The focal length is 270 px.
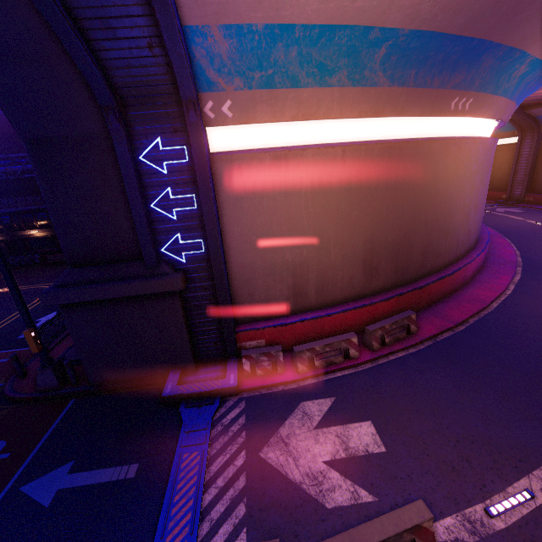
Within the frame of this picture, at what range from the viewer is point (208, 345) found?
1041 cm

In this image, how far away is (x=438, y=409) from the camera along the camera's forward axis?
8.07 meters

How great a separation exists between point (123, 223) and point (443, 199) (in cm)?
1358

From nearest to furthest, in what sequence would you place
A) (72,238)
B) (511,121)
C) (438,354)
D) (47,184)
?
(47,184)
(72,238)
(438,354)
(511,121)

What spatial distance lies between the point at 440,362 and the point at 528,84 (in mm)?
14438

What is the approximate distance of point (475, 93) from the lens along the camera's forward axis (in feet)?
35.6

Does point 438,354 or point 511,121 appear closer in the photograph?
point 438,354

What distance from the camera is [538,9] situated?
8.01 metres

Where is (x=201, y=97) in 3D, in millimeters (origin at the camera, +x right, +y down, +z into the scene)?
(-1993, -4940, 7730)

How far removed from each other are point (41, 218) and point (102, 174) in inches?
1182

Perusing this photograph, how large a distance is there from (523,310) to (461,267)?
3190mm

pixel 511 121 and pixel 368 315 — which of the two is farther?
pixel 511 121

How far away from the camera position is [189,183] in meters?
8.42

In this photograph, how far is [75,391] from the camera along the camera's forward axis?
993cm

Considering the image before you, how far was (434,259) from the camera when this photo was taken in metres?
13.7

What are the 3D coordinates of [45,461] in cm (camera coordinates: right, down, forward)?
(-633, 535, 760)

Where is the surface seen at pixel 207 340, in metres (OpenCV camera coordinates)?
(-2.43, 2.63, 10.31)

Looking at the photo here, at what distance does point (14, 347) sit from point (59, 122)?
1206cm

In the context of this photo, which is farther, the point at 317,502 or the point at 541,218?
the point at 541,218

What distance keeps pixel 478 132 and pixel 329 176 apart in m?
10.6

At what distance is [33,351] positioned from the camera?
9.61 meters

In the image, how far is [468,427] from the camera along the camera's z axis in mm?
7469

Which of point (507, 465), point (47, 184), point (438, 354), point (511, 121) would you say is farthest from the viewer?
point (511, 121)
